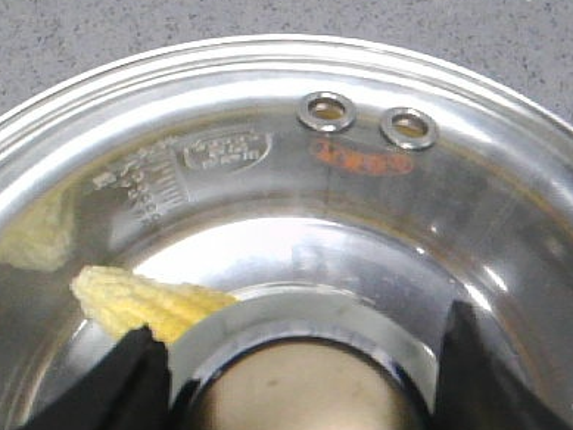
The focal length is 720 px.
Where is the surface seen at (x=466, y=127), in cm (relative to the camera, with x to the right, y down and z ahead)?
(5.2, -2.5, 20.8)

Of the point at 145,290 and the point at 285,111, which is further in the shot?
the point at 145,290

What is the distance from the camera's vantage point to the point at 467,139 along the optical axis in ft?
0.684

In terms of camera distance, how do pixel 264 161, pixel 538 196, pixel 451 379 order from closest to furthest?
pixel 451 379
pixel 538 196
pixel 264 161

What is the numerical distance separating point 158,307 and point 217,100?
2.75 inches

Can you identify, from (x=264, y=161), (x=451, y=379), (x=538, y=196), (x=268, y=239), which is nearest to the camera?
(x=451, y=379)

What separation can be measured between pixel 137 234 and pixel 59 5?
0.190m

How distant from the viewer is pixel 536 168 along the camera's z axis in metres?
0.204

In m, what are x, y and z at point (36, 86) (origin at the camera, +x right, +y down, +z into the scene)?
(-0.122, -0.063, 0.361)

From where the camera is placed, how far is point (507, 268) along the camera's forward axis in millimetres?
222

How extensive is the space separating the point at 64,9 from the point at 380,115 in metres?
0.229

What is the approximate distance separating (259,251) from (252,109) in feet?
0.187

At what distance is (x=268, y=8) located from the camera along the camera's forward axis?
14.89 inches

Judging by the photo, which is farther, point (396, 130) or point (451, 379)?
point (396, 130)

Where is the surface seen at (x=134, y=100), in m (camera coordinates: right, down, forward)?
(-0.043, -0.032, 0.208)

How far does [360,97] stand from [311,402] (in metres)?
0.120

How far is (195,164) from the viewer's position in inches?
8.90

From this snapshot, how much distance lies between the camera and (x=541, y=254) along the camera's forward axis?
21.1cm

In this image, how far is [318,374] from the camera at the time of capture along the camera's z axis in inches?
4.43

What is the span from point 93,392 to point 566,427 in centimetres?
6.0

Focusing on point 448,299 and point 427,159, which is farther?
point 448,299

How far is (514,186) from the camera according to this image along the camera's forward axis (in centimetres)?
20.8

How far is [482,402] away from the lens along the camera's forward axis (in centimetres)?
10.1
